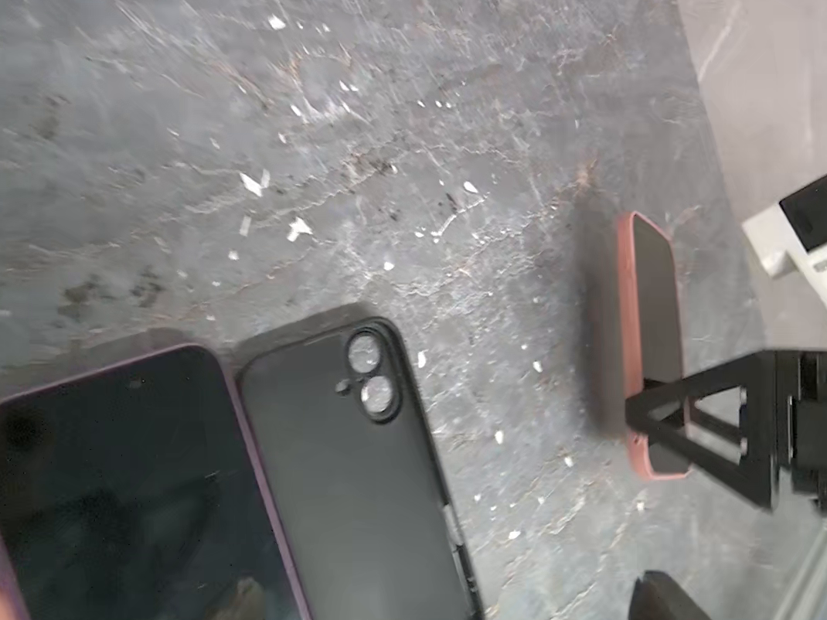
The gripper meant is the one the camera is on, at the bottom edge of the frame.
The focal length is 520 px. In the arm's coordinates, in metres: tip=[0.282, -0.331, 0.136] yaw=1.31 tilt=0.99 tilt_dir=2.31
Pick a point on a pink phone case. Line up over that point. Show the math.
Pink phone case: pixel (639, 458)
Spot straight below the gripper: (237, 560)
Gap right in the picture: about 0.210 m
Gap up in the picture: about 0.038 m
Picture right, in the arm's axes = (cos(yaw), sin(yaw)) = (cos(1.31), sin(1.31)) = (0.258, 0.966)
Picture up, in the arm's axes = (-sin(yaw), cos(yaw)) = (-0.966, 0.258)
Move = gap right * picture right + gap up * picture up = 0.210 * (0.258, 0.966) + 0.038 * (-0.966, 0.258) = (0.017, 0.213) m
Goal = tip + move = (0.282, -0.331) + (0.017, 0.213) = (0.299, -0.118) m
Distance to move = sqrt(0.017^2 + 0.213^2) = 0.214 m
Lined up to begin with (within 0.02 m)? 0.214 >= 0.02, so no
